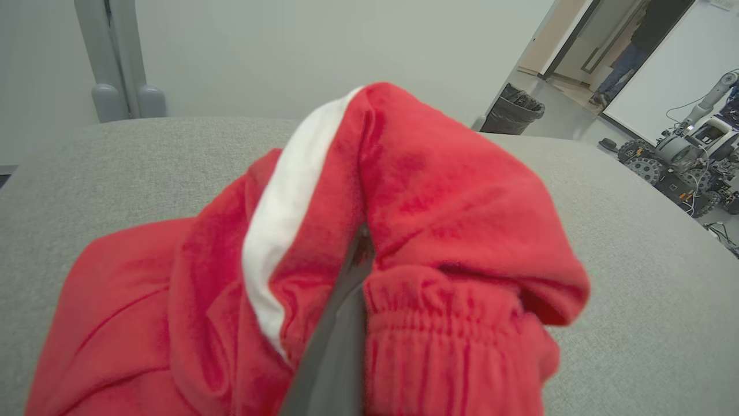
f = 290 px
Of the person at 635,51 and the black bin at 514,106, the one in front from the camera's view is the black bin.
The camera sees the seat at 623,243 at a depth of 13.9 in.
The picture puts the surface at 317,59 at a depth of 23.3 in.
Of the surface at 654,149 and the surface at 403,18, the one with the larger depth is the surface at 654,149.
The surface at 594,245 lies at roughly 12.8 in from the camera.
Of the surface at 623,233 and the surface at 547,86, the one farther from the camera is the surface at 547,86.
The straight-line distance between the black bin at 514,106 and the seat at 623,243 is 30.2 in.
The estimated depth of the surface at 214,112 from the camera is 22.7 in.
